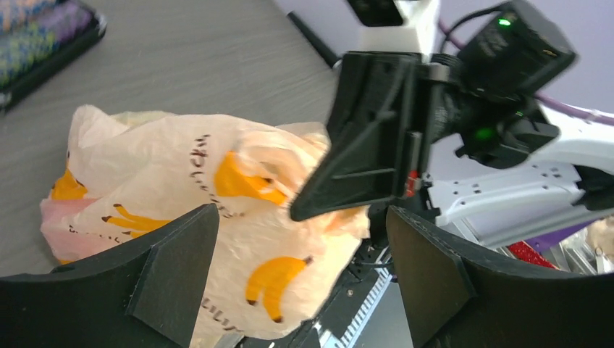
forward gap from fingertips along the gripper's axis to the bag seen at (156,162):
5.5 cm
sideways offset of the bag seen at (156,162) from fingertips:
Left 9.5 cm
